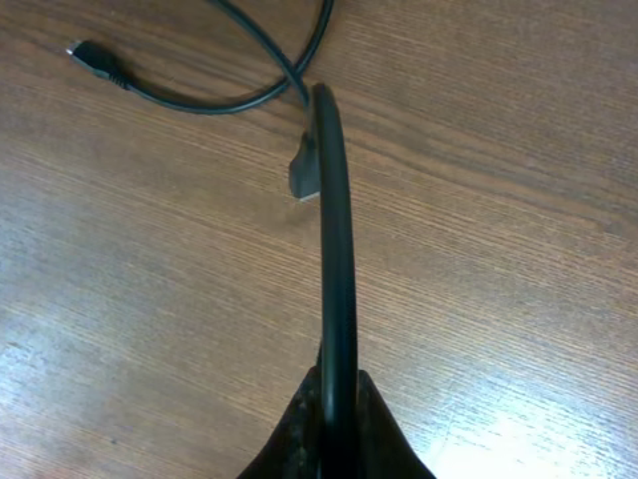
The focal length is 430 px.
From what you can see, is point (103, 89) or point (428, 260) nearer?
point (428, 260)

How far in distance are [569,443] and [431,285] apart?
124mm

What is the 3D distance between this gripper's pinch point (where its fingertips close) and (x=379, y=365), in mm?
176

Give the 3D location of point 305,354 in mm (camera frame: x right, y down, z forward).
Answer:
(-8, 72, 271)

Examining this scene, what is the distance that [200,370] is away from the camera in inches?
11.22

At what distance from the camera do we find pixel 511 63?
0.771 ft

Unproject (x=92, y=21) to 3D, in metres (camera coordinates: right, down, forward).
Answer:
(-0.143, -0.138, 0.278)

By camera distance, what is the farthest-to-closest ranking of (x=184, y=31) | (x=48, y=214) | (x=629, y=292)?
1. (x=48, y=214)
2. (x=184, y=31)
3. (x=629, y=292)

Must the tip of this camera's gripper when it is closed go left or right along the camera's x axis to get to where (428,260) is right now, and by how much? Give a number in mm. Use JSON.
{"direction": "right", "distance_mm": 60}

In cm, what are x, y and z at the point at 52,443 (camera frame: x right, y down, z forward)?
(-18.6, 14.3, 31.1)

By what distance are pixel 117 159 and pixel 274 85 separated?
0.11 meters

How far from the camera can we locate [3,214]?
0.990 ft

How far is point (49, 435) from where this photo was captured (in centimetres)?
31.1

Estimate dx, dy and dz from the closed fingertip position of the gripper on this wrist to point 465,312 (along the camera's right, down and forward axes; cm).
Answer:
(8.2, 0.8, 15.6)

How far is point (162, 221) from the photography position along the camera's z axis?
281 mm

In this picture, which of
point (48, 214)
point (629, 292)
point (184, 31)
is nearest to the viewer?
point (629, 292)

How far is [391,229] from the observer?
25.5 cm

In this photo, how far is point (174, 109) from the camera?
27.3 cm

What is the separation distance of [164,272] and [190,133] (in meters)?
0.09

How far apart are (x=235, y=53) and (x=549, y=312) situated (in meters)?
0.24

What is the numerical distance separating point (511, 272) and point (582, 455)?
11.7 centimetres

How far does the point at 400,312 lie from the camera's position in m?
0.26

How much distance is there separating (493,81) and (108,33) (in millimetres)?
238

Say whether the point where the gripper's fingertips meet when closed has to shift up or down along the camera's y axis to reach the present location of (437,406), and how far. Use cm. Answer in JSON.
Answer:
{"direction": "down", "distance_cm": 6.7}

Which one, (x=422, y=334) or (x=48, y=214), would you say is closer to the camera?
(x=422, y=334)

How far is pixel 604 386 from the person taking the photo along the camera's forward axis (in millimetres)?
240

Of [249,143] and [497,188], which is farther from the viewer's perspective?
[249,143]
